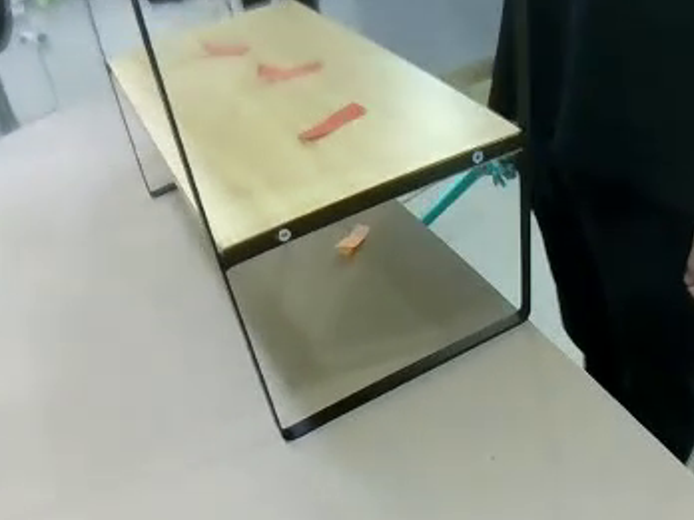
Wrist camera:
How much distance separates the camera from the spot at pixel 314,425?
around 48.8 centimeters
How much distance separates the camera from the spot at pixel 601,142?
around 71.2 centimeters
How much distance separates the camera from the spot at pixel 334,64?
around 56.9 centimeters
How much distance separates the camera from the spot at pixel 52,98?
around 321.4 centimeters
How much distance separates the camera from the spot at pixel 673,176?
around 67.4 centimeters
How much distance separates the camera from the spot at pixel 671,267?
around 75.1 centimeters
